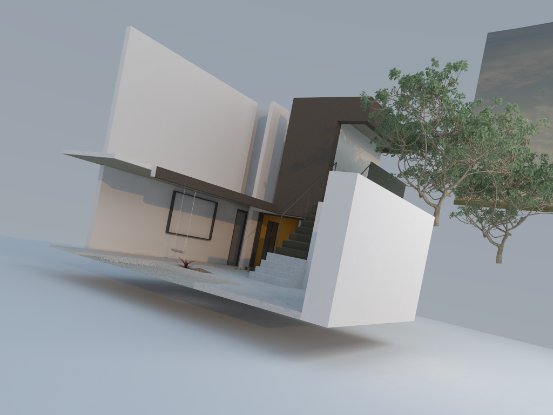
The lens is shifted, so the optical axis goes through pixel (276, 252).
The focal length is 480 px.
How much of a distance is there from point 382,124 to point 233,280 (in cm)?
577

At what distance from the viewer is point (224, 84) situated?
15306 mm

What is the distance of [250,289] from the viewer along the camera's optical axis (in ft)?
30.9

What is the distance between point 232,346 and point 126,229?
6.88 metres

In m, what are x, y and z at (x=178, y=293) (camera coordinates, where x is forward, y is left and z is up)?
(12.31, 2.53, -1.06)

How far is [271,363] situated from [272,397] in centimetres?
151

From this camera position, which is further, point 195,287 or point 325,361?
point 195,287

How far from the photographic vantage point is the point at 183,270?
11133 mm

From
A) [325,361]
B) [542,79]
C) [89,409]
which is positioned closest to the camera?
[89,409]

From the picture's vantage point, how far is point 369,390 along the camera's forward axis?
6.54 metres

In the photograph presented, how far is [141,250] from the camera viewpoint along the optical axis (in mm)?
13683

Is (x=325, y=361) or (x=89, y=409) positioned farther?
(x=325, y=361)

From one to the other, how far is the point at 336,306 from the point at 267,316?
4.34 meters

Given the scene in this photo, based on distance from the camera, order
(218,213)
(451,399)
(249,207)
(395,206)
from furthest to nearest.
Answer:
(249,207) → (218,213) → (395,206) → (451,399)

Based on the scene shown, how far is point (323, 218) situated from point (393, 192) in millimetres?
9336

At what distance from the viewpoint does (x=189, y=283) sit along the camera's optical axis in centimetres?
932

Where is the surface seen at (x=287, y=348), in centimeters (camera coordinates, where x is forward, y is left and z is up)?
(823, -18, -165)

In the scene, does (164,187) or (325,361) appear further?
(164,187)

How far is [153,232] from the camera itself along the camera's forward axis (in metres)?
13.9

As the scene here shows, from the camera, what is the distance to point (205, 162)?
1518 centimetres

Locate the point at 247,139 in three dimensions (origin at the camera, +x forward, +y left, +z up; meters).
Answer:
(16.68, 1.01, 3.95)

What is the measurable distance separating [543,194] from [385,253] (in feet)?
31.7

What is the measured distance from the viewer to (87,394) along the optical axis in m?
4.45
